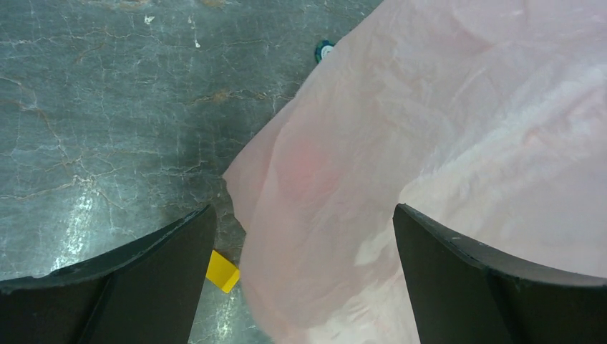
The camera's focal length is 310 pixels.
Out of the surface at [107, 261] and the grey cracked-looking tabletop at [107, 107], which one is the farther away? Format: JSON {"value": "grey cracked-looking tabletop at [107, 107]"}
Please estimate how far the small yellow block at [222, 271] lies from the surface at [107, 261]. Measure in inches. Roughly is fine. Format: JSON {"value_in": 9}
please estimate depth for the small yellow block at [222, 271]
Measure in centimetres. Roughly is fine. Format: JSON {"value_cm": 30}
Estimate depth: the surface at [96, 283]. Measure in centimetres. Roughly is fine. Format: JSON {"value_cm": 6}
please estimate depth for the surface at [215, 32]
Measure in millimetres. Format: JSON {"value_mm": 327}
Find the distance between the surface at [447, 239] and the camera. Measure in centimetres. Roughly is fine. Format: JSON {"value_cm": 10}
